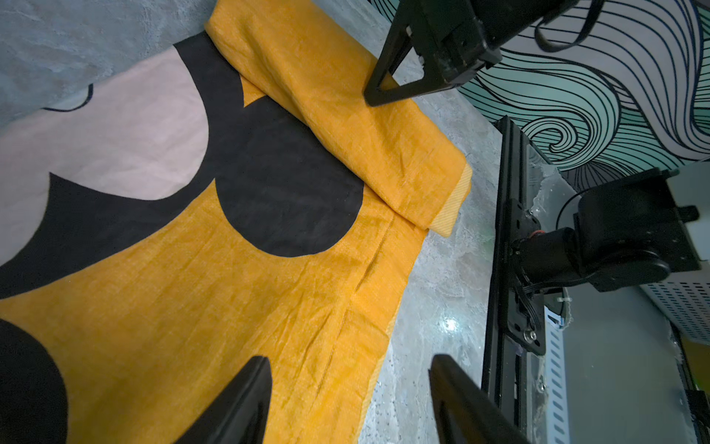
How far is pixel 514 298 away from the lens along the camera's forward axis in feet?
0.992

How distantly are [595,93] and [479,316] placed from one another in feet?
1.471

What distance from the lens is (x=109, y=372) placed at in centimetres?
13.3

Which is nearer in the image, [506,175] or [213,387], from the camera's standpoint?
[213,387]

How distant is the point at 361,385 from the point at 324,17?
0.985 ft

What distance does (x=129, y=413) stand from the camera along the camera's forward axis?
5.09 inches

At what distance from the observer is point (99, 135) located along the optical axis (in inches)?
6.64

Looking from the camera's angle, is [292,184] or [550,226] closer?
[292,184]

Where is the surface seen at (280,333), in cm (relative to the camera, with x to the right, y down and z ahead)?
(-4.9, 7.2, 17.3)

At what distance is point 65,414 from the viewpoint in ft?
0.398

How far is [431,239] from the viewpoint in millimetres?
281

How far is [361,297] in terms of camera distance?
209 mm

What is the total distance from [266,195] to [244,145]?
4.7 cm

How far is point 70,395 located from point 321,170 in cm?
20.5

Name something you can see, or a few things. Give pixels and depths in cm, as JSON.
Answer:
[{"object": "pillowcase", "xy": [191, 288], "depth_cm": 16.1}]

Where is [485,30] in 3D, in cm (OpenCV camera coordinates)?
(8.8, -11.8, 16.2)

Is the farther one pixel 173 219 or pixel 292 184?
pixel 292 184

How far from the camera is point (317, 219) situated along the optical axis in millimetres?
216
